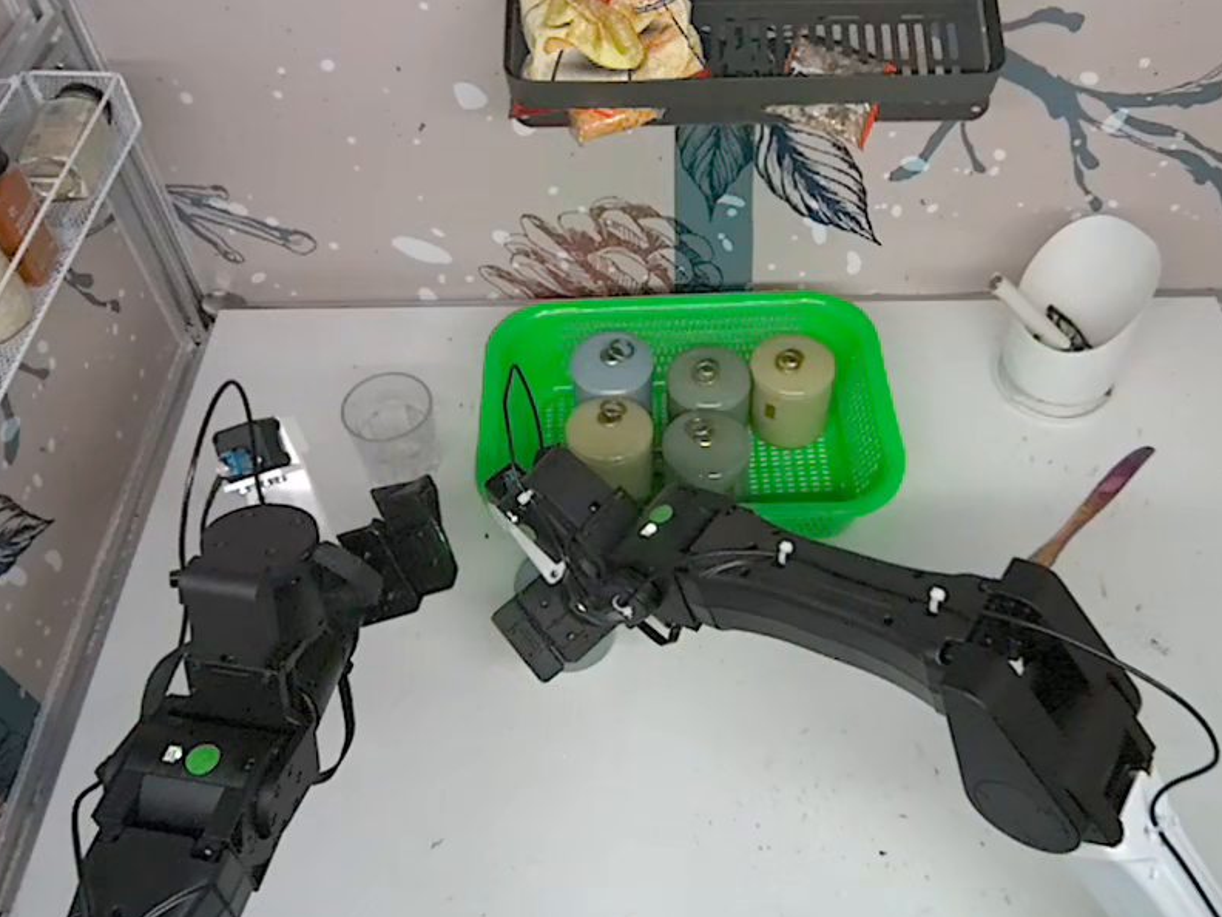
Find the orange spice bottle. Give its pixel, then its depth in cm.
(3, 203), 76.3 cm
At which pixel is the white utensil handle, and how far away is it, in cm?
(1040, 324), 106.1 cm
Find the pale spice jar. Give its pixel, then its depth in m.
(59, 128), 0.875 m
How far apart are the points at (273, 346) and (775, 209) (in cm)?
56.6
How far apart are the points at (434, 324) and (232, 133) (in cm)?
28.7
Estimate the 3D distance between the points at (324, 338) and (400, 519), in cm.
58.5
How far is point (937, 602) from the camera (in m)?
0.581
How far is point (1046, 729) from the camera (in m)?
0.556
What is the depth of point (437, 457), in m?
1.087
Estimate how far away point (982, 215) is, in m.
1.213
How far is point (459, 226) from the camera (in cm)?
121.8
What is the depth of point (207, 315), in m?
1.239
